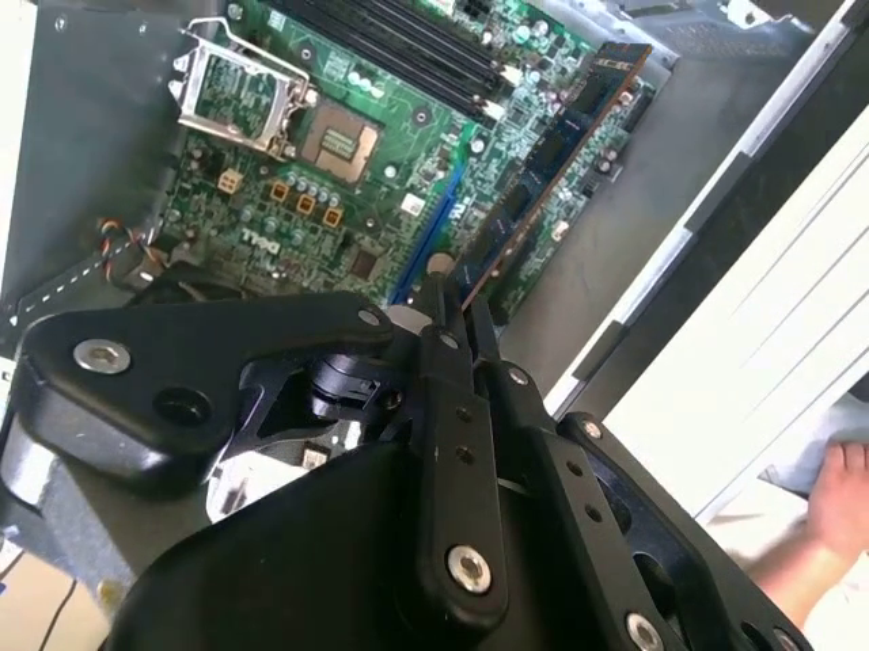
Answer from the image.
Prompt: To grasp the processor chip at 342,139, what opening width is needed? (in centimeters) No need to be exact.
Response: 4 centimeters

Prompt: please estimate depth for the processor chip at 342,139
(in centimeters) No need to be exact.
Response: 33 centimeters

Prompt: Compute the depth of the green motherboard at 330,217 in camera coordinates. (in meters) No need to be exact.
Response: 0.35 meters

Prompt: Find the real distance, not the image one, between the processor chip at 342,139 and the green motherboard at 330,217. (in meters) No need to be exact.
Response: 0.05 meters

